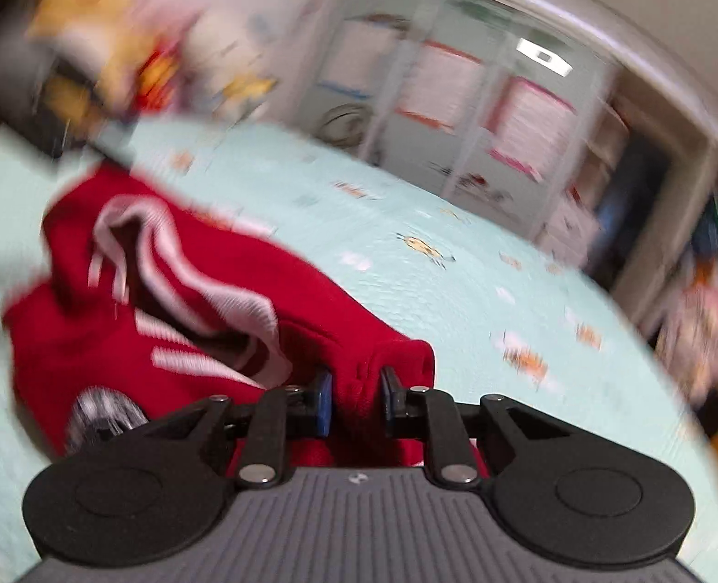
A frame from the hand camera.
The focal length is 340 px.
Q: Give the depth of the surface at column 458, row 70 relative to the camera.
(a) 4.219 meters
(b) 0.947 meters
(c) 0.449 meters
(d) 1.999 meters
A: (d)
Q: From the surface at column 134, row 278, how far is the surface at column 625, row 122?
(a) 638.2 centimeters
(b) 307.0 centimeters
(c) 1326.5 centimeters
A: (b)
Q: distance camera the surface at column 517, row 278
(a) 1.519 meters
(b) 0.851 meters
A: (b)
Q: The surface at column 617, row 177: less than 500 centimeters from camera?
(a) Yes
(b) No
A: (a)
